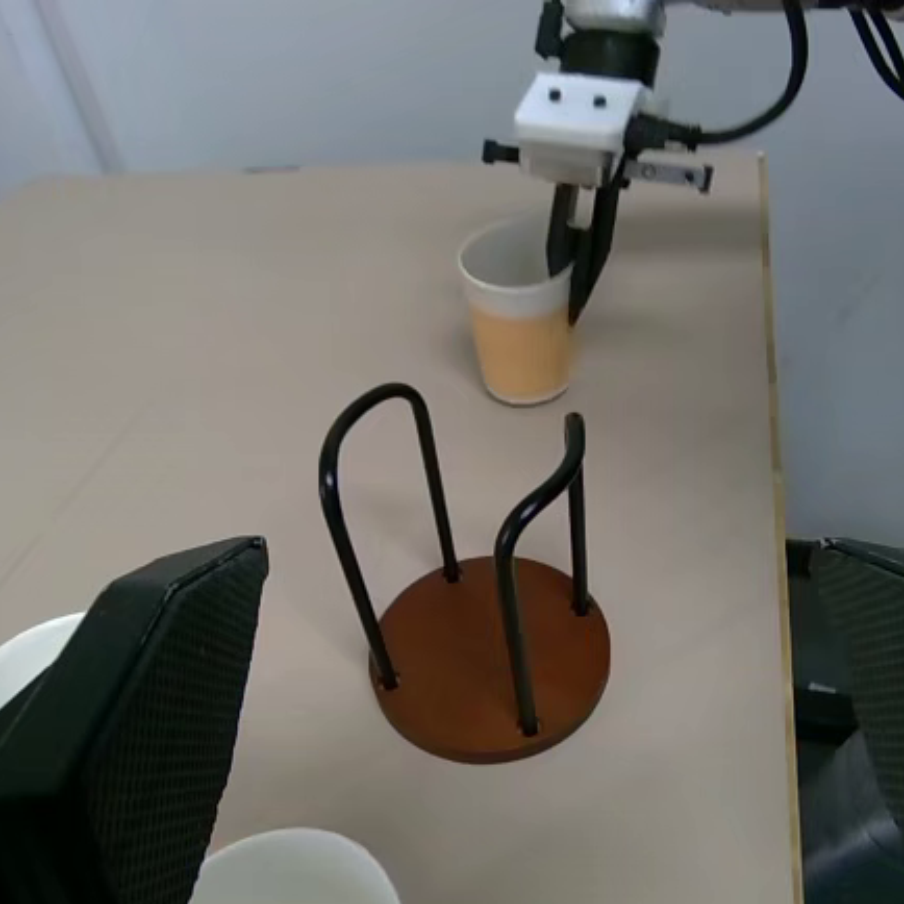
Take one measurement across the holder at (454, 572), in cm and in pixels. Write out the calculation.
Real span ≈ 9.9 cm
Edge pixels: (349, 585), (587, 556)
Span in pixels = √((587 − 349)² + (585 − 556)²) = 240 px
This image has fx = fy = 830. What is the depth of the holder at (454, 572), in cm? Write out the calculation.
Distance from the camera = focal length × real span ÷ span in pixels = 830 × 9.9 ÷ 240 = 34.2 cm
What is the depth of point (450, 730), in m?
0.327
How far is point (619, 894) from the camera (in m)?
0.280
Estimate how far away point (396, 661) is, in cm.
35.5
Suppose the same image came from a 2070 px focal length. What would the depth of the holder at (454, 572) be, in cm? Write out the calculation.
Distance from the camera = focal length × real span ÷ span in pixels = 2070 × 9.9 ÷ 240 = 85.4 cm
